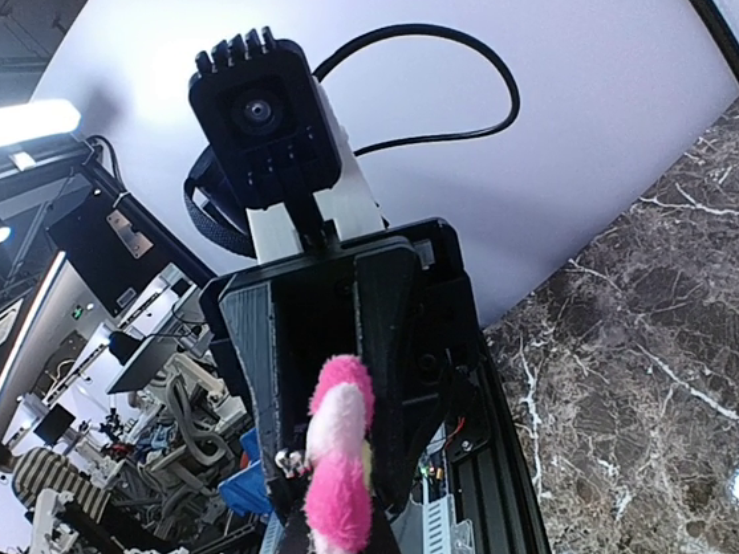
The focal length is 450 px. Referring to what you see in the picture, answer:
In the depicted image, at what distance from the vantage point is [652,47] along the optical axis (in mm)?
605

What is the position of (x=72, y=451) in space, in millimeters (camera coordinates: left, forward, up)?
(2099, 2581, -1245)

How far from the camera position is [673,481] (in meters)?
0.310

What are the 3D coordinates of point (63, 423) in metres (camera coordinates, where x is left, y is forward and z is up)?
(2.289, 2.746, -1.104)

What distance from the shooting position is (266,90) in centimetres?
12.5

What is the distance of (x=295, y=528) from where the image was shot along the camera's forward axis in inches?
2.97

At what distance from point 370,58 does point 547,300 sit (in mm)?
460

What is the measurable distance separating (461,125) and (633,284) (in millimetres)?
350

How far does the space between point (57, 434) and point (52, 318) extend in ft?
9.095

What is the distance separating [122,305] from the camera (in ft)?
2.705

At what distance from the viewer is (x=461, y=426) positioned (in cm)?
59.1

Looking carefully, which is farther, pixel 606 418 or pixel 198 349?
pixel 198 349

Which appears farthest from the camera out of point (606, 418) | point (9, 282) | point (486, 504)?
point (9, 282)

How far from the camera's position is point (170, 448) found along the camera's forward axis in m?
2.295

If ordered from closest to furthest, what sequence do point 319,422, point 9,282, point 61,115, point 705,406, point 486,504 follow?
point 319,422 → point 705,406 → point 486,504 → point 61,115 → point 9,282

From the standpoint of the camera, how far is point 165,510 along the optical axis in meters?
2.422

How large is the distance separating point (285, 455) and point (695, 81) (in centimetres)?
88.3

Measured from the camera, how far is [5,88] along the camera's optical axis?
2291 mm

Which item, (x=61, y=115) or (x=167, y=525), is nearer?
(x=61, y=115)

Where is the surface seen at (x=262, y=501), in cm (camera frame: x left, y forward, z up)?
(20.1, 78.0, -43.1)

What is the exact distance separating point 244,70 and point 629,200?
0.763 m

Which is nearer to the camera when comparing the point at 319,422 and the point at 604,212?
the point at 319,422
